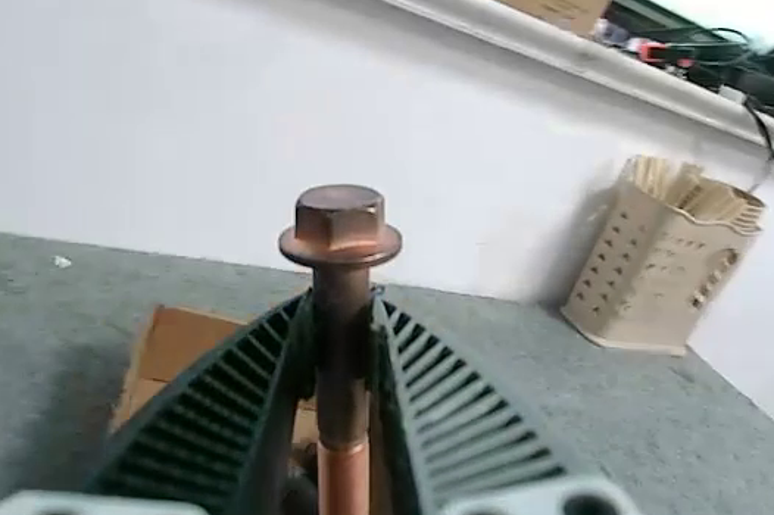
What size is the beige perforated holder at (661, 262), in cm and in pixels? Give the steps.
Physical span ~ 18.9 cm
Edge pixels: (619, 346), (704, 179)
Span in the image = sqrt((704 - 619)**2 + (346 - 179)**2) = 187 px
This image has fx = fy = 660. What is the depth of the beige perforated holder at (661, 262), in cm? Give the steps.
Distance from the camera = focal length * physical span / span in the image = 660 * 18.9 / 187 = 66.7 cm
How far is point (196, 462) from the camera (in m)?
0.087
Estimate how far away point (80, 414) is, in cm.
34.7
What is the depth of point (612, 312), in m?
0.646
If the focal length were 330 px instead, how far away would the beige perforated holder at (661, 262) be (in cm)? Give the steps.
Distance from the camera = focal length * physical span / span in the image = 330 * 18.9 / 187 = 33.4 cm
